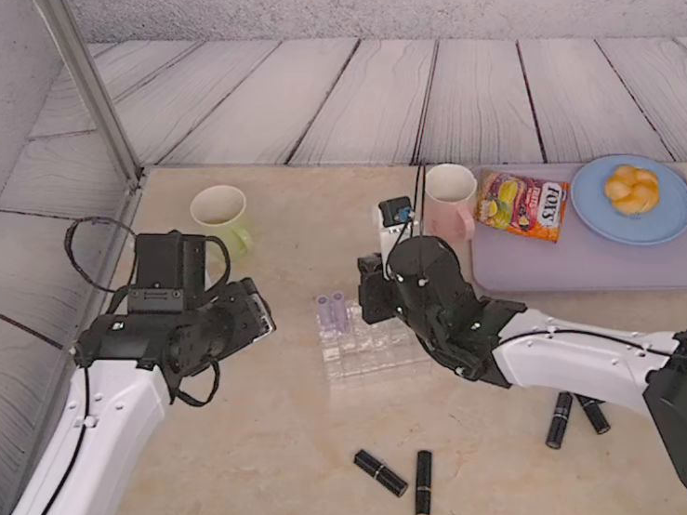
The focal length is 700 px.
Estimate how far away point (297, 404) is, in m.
0.951
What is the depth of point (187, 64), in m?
1.111
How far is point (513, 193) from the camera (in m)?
1.148
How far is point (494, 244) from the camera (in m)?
1.118
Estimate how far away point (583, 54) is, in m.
1.094
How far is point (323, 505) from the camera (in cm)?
86.1
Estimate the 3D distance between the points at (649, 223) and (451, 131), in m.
0.364
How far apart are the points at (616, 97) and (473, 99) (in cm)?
23.6
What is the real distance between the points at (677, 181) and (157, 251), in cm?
86.5
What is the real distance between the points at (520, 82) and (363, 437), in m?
0.599
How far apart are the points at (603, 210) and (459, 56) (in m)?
0.344
